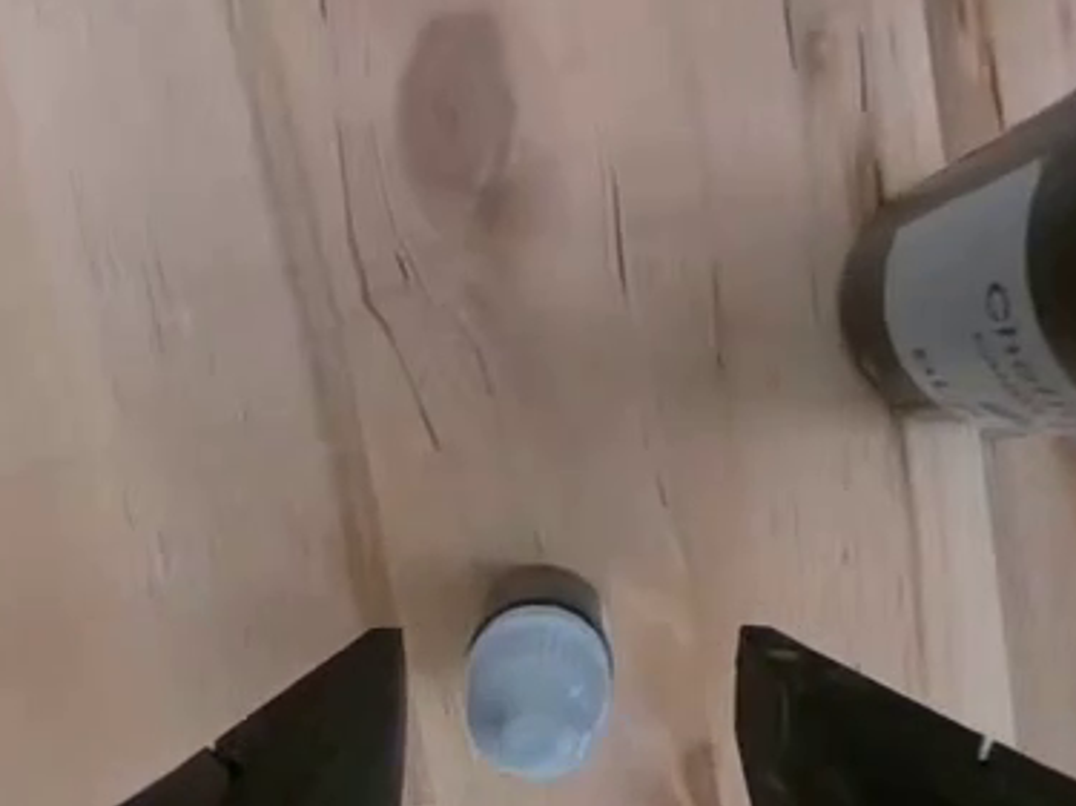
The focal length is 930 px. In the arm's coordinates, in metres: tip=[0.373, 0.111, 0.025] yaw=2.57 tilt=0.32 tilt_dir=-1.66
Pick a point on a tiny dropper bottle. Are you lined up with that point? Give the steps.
Tiny dropper bottle: at (538, 692)
Going straight down, the gripper lands at: (581, 659)
Gap right in the picture ≈ -0.005 m
Gap up in the picture ≈ -0.002 m
Picture right, in the arm's axes = (cos(yaw), sin(yaw)) = (cos(2.57), sin(2.57)) = (-0.841, 0.541)
Picture up, in the arm's axes = (-sin(yaw), cos(yaw)) = (-0.541, -0.841)
Move = gap right * picture right + gap up * picture up = -0.005 * (-0.841, 0.541) + (-0.002) * (-0.541, -0.841) = (0.005, -0.001) m
Target = tip + move = (0.373, 0.111) + (0.005, -0.001) = (0.378, 0.110) m
Length of the move = sqrt(0.005^2 + (-0.001)^2) = 0.005 m
Lined up (within 0.02 m)? 0.005 < 0.02, so yes
